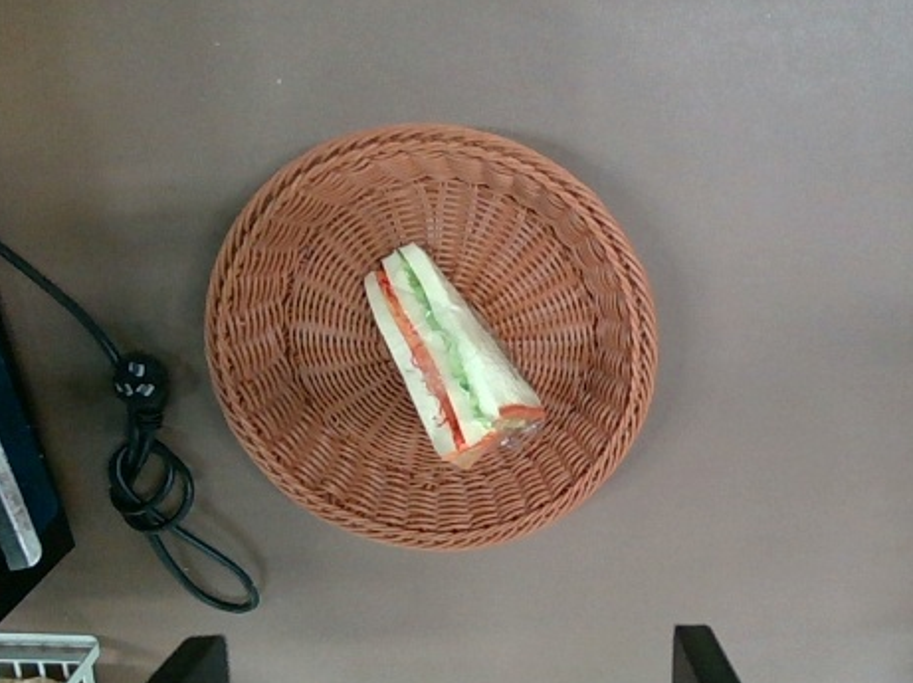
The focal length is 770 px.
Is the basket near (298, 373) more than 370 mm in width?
no
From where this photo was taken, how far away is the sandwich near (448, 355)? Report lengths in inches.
I'd say 18.1 in.
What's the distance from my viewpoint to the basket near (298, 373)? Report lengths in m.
I'd say 0.549 m.
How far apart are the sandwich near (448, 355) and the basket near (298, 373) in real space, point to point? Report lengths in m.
Roughly 0.150 m in a straight line.
